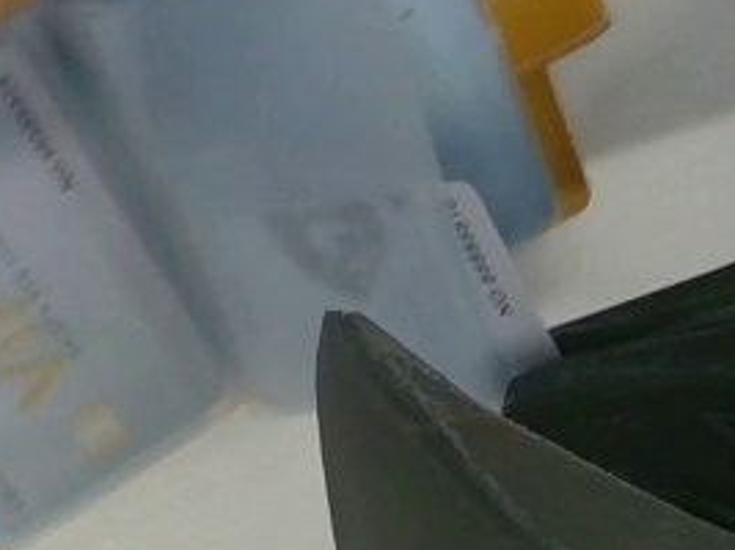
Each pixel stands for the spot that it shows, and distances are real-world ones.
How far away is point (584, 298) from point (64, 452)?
0.123 metres

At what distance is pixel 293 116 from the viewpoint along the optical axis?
0.701 feet

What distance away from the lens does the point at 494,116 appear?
0.244m

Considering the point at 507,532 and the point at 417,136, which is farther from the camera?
the point at 417,136

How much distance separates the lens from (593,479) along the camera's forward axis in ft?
0.320

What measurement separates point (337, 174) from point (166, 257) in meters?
0.035

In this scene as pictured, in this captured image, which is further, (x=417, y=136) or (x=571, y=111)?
(x=571, y=111)

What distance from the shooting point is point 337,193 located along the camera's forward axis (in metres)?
0.222

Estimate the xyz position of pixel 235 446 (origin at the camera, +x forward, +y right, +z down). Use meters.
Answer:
(0.263, -0.030, 0.037)

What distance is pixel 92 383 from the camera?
8.95 inches

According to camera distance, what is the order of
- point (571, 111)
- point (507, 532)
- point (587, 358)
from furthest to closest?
point (571, 111), point (587, 358), point (507, 532)

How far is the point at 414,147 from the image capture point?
226 millimetres

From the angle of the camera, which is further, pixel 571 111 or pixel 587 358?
pixel 571 111

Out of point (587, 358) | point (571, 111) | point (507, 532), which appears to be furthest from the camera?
point (571, 111)

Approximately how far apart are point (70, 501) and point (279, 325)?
5.8 centimetres

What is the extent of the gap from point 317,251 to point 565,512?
13.6 cm

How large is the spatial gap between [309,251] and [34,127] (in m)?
0.055

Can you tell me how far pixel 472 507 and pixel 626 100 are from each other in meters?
0.190

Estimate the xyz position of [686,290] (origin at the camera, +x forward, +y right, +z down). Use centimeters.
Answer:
(20.3, 4.9, 0.2)

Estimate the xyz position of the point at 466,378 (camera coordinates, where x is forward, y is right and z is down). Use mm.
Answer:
(215, 16, 18)

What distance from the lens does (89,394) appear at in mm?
228

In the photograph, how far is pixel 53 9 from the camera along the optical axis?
195 mm

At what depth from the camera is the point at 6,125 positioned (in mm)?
198
